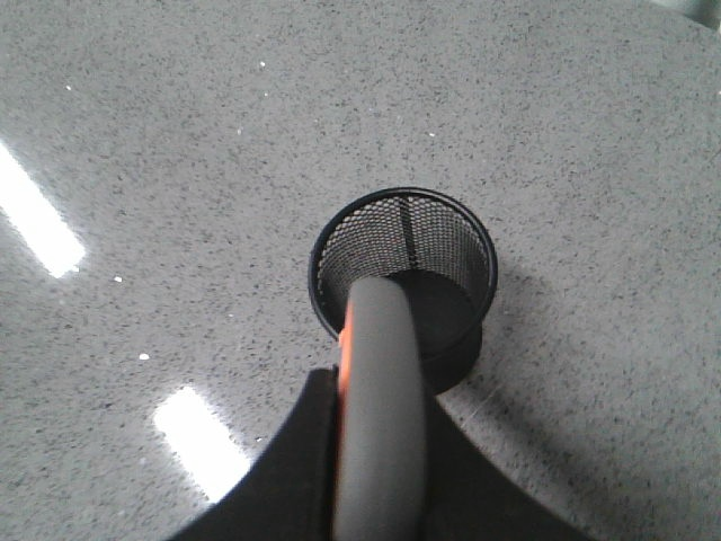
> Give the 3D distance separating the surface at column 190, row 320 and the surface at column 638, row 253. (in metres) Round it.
0.29m
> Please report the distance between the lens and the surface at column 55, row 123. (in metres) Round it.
0.46m
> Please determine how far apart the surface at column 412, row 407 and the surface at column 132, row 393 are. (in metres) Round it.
0.33m
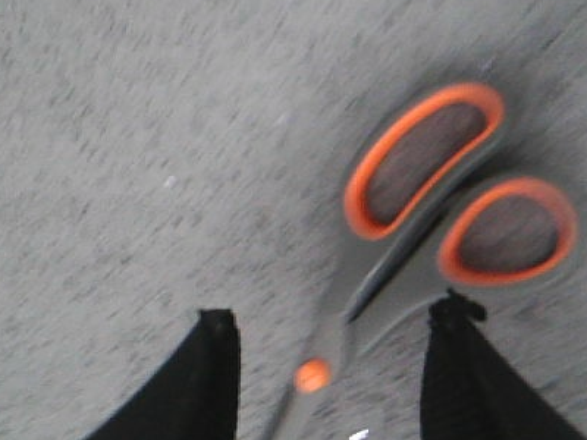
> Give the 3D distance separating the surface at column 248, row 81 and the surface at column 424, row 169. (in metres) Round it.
0.08m
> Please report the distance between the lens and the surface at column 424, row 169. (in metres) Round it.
0.25m
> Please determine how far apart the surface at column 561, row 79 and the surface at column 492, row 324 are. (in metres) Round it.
0.08m
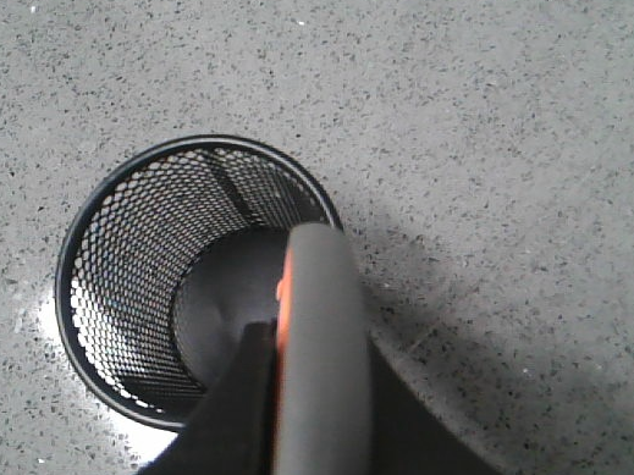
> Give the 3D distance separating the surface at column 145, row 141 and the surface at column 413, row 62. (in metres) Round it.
0.14m
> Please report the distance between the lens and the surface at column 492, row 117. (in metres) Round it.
0.28m
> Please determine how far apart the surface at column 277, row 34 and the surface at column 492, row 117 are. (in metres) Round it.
0.12m
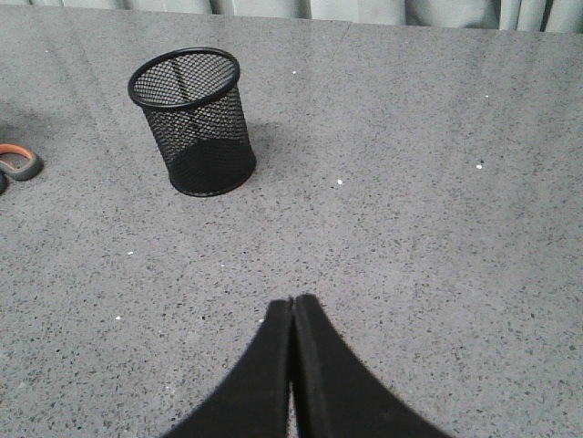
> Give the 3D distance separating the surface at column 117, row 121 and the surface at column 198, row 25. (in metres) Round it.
0.23m
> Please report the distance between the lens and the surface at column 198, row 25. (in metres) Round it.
0.64m
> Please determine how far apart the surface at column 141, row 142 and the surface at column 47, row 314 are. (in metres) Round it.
0.20m
